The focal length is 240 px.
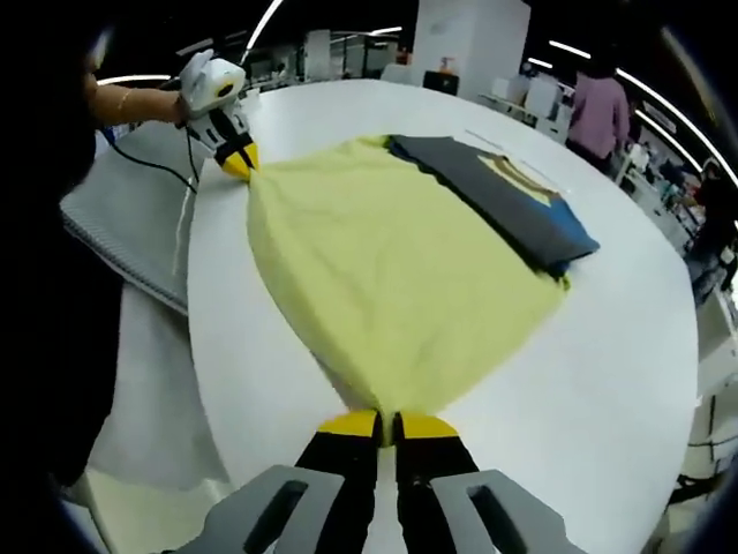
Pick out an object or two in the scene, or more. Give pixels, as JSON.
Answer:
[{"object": "grey mesh chair", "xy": [127, 219]}]

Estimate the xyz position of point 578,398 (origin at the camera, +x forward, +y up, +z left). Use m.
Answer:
(0.128, -0.077, -0.147)

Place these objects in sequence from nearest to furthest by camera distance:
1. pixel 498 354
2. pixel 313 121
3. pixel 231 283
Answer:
pixel 498 354
pixel 231 283
pixel 313 121

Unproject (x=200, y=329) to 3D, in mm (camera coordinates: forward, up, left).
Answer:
(145, -25, 137)

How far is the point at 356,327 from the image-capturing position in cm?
15.4

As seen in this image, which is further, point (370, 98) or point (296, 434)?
point (370, 98)

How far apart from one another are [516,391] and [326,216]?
0.215m

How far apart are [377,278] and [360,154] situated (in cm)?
23.2

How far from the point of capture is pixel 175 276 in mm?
174

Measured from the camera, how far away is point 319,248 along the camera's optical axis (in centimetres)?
19.4

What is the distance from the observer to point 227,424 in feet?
0.364

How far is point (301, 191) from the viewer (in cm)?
24.7

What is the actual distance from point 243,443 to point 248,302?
100 mm

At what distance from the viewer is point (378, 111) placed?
51.9 cm

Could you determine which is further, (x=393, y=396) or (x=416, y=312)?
(x=416, y=312)

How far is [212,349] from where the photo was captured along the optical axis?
13.8 cm

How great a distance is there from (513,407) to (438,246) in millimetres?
141

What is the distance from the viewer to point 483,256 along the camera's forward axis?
0.660ft
